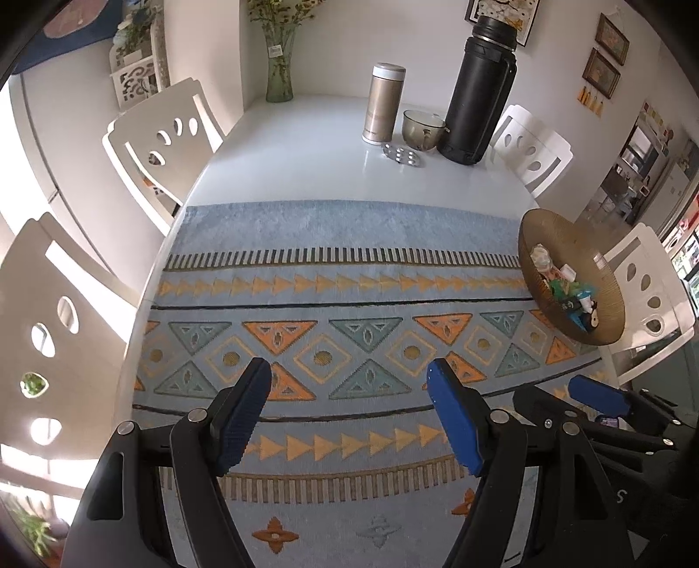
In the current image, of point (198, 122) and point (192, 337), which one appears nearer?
point (192, 337)

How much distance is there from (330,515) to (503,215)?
1.870ft

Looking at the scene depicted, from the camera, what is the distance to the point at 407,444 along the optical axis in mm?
234

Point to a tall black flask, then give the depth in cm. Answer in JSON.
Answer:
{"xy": [479, 88], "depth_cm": 38.9}

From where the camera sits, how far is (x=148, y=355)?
24.8 cm

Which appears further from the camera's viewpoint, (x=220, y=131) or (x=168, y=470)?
(x=220, y=131)

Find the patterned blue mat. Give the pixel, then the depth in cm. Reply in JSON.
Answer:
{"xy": [350, 219], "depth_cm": 39.5}

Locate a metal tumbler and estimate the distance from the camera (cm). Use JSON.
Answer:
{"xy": [385, 103], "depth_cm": 46.6}

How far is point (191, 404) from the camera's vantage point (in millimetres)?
229

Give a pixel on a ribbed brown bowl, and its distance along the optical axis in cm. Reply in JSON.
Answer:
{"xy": [531, 225], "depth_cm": 37.5}

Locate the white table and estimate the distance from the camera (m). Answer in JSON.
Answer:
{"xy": [328, 157], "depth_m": 0.497}

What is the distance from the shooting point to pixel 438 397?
0.332ft

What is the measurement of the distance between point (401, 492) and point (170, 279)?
373 mm

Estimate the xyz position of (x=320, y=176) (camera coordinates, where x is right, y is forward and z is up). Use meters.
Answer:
(-0.046, 0.454, 0.208)

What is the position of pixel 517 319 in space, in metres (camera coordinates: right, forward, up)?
(0.246, 0.329, -0.039)

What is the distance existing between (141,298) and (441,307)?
1.310 ft

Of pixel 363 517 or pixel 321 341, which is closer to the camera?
pixel 363 517

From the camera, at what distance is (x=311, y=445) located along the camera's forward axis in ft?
0.741

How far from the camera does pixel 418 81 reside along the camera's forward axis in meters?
0.736

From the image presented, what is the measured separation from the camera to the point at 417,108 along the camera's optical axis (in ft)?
2.602

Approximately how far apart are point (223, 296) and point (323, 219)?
18.4cm

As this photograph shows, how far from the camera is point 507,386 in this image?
274mm

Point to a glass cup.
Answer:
(422, 127)
